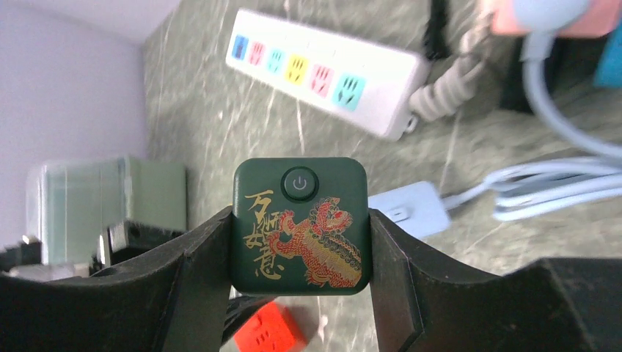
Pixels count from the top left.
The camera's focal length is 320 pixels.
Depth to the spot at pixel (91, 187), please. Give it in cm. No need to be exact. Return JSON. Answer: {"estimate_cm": 48}
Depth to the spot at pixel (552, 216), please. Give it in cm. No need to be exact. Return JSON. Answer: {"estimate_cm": 23}
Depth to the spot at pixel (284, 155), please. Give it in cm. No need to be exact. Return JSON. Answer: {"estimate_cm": 43}
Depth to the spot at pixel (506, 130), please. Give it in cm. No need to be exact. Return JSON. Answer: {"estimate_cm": 25}
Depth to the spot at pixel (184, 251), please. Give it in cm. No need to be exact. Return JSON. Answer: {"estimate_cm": 9}
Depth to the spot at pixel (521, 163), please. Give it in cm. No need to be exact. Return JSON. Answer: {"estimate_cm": 25}
